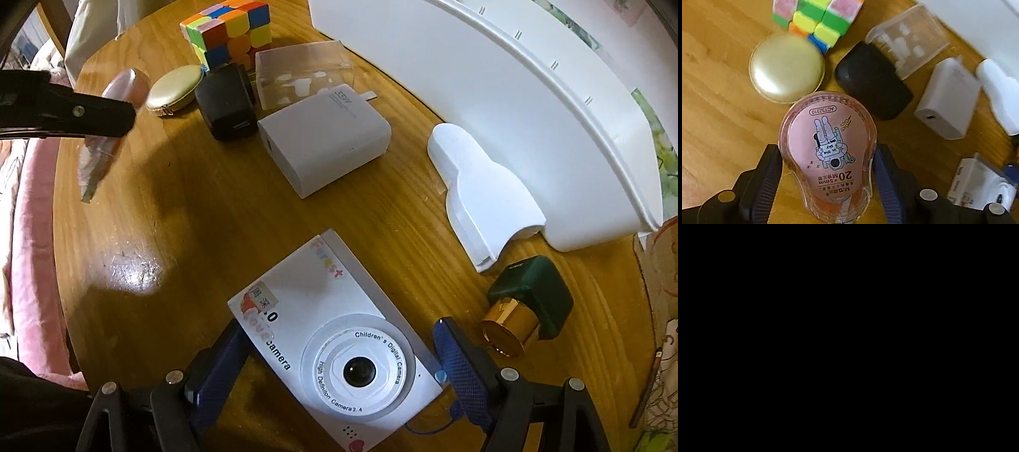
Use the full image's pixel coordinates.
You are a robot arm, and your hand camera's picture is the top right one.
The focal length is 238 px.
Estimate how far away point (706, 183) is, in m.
0.148
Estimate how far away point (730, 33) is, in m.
0.181
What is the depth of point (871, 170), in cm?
11.5
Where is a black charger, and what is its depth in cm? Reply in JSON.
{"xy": [871, 86], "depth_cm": 16.8}
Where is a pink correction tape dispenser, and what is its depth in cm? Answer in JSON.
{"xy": [828, 154], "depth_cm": 10.7}
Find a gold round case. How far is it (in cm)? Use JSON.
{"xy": [787, 73], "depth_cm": 16.4}
